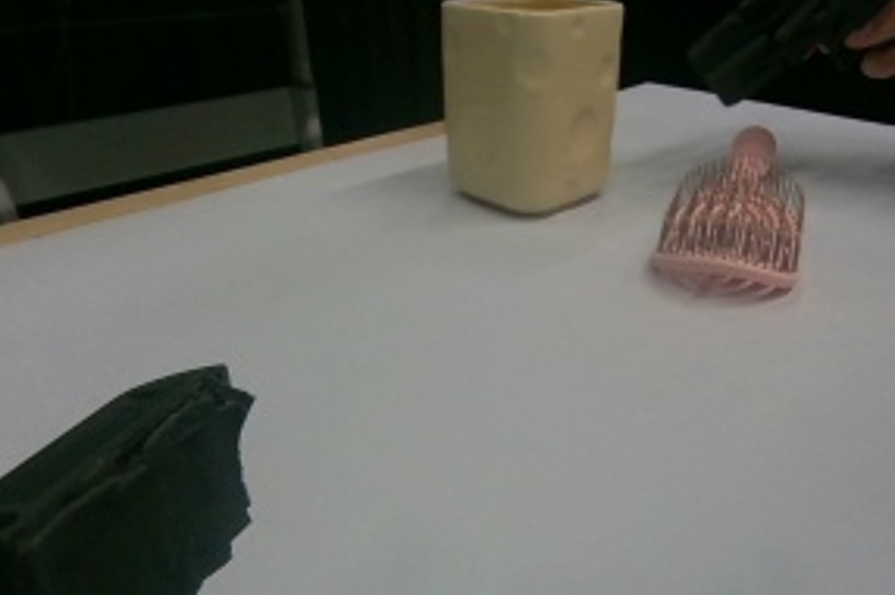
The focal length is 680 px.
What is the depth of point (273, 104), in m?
1.717
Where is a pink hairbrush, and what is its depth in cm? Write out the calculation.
Pixel: (727, 248)
Edges: (670, 202), (801, 215)
Size in the image = sqrt((801 - 670)**2 + (215 - 202)**2) = 132 px
Actual size ~ 6.8 cm
Distance = focal length * actual size / size in the image = 680 * 6.8 / 132 = 35.0 cm
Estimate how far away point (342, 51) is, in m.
1.734
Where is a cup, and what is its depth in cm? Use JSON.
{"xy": [530, 45], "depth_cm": 35.3}
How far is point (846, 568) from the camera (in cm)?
19.0
